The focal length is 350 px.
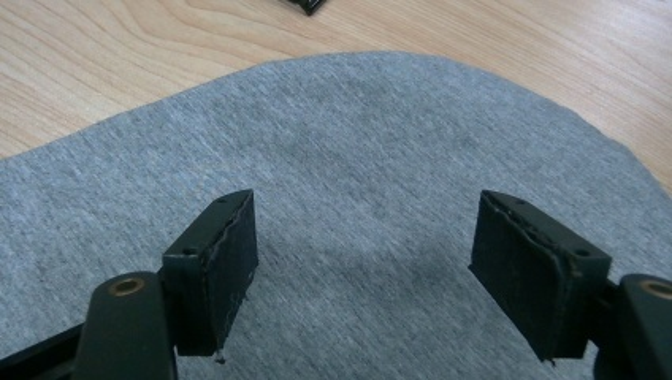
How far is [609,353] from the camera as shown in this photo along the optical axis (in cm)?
6.0

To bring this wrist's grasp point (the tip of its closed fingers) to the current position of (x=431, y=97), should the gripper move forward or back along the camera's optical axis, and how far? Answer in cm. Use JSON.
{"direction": "forward", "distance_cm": 3.0}

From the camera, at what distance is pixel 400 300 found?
114 millimetres

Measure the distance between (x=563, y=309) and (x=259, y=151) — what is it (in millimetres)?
102

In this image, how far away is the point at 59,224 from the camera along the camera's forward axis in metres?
0.105

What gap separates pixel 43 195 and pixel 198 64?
0.076m

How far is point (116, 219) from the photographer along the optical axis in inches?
4.30

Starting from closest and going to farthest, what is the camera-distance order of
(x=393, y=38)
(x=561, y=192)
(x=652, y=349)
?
1. (x=652, y=349)
2. (x=561, y=192)
3. (x=393, y=38)

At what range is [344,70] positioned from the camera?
0.140 metres

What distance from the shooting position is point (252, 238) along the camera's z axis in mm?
92

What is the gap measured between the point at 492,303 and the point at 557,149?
0.070 meters

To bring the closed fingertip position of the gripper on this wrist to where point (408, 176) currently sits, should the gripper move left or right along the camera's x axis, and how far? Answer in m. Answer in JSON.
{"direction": "right", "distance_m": 0.019}

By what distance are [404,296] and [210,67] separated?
12.2 cm

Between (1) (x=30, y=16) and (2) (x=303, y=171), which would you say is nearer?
(2) (x=303, y=171)

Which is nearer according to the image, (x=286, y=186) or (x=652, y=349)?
(x=652, y=349)

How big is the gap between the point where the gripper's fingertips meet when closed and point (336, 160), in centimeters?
2.6

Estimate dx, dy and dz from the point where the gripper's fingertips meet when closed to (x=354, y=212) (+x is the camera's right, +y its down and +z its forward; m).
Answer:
(-0.002, 0.002, 0.010)

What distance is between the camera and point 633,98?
0.168 metres

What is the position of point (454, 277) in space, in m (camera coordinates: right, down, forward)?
(0.041, 0.030, 0.118)

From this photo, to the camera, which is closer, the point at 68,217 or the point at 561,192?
the point at 68,217

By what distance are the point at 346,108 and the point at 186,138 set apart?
6.2 cm

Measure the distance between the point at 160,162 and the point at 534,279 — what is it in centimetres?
11.8

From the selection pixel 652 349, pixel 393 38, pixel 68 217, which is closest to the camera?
pixel 652 349

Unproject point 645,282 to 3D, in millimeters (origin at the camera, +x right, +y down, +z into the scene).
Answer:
(55, 16, 61)

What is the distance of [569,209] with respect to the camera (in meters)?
0.131

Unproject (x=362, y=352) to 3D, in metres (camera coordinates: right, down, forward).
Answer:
(0.008, 0.050, 0.106)

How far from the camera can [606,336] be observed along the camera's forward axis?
0.061 metres
